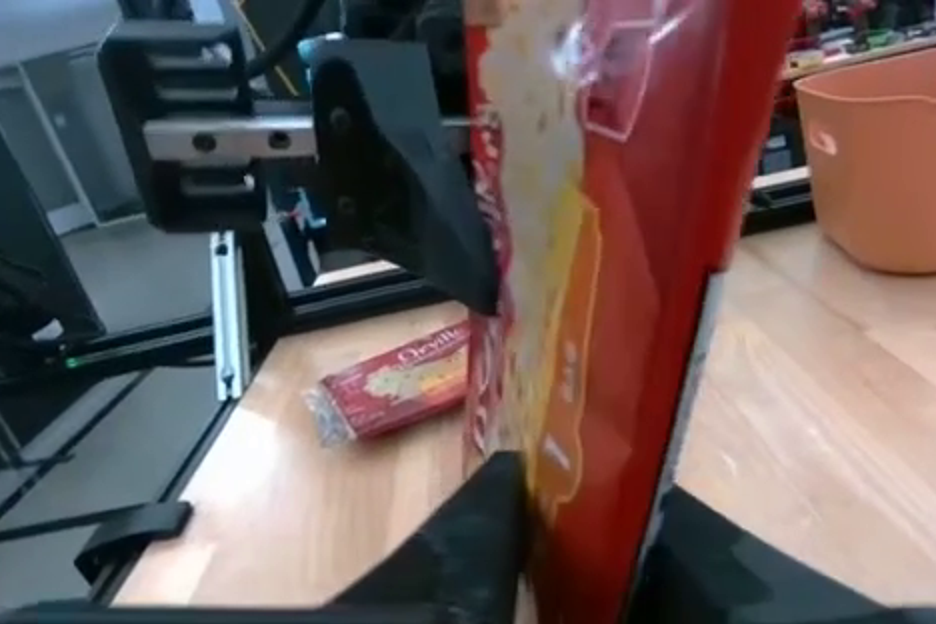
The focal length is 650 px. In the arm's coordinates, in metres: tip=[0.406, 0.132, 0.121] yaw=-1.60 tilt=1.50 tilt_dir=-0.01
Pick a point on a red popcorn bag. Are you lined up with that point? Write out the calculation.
Red popcorn bag: pixel (403, 387)
Going straight down, the gripper lands at: (551, 473)
Error right in the picture ≈ -0.093 m
Error up in the picture ≈ 0.266 m
Picture right, in the arm's axes = (cos(yaw), sin(yaw)) = (cos(-1.60), sin(-1.60)) = (-0.029, -1.000)
Picture up, in the arm's axes = (-sin(yaw), cos(yaw)) = (1.000, -0.029)
Move = error right * picture right + error up * picture up = -0.093 * (-0.029, -1.000) + 0.266 * (1.000, -0.029) = (0.269, 0.085) m
Target = tip + move = (0.406, 0.132) + (0.269, 0.085) = (0.675, 0.217) m
Length of the move = sqrt(0.269^2 + 0.085^2) = 0.282 m
Lined up (within 0.02 m)? 0.282 >= 0.02, so no
